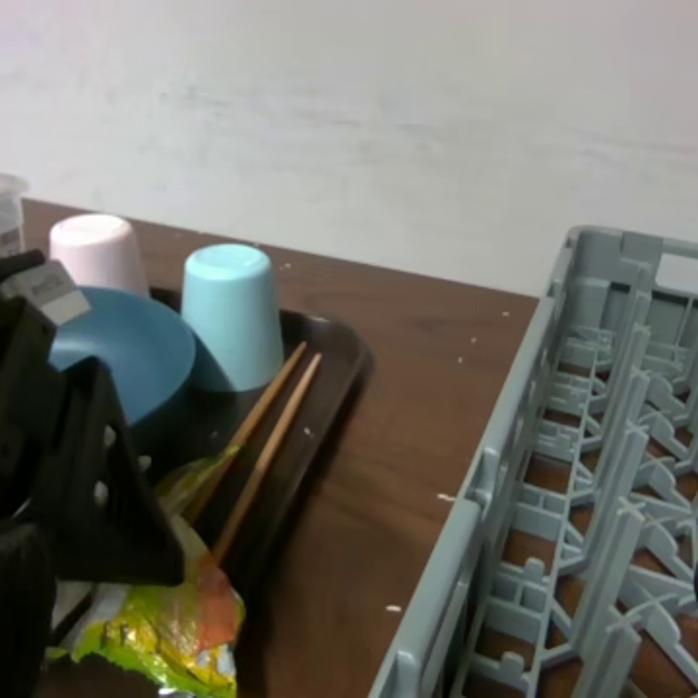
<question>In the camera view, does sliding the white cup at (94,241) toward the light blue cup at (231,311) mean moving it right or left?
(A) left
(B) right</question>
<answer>B</answer>
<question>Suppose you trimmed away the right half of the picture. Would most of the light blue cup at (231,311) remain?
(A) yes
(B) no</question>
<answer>A</answer>
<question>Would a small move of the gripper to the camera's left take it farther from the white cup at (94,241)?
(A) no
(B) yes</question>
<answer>A</answer>
